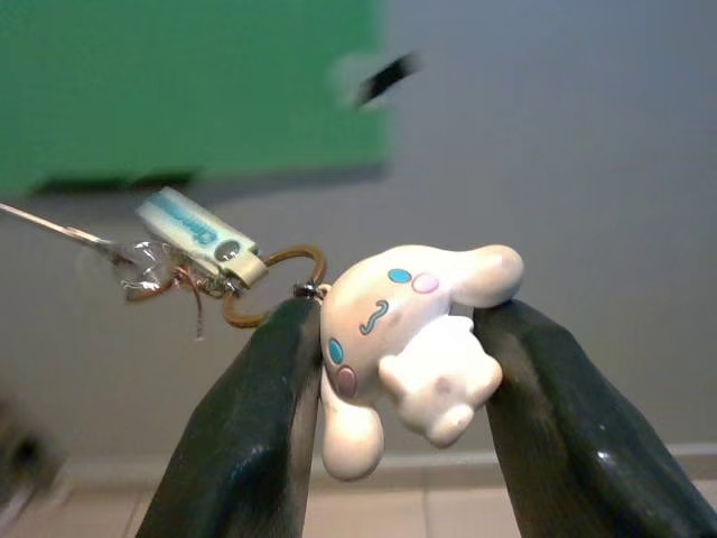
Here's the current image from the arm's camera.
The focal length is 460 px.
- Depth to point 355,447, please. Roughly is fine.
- 86 millimeters.
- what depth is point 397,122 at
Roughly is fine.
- 413 millimeters.
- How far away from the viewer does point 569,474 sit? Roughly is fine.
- 60 millimeters.
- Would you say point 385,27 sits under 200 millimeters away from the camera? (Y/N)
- N.
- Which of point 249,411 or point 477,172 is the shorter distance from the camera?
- Point 249,411.
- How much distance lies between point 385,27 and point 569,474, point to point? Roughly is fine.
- 376 millimeters.
